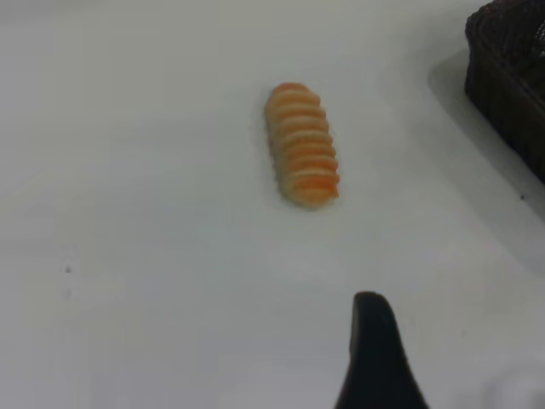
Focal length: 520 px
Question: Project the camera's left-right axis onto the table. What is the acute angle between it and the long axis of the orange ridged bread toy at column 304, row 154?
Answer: around 80 deg

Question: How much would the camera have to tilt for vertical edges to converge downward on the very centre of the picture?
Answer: around 27 deg

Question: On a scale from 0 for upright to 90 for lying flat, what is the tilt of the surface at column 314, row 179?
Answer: around 72 deg

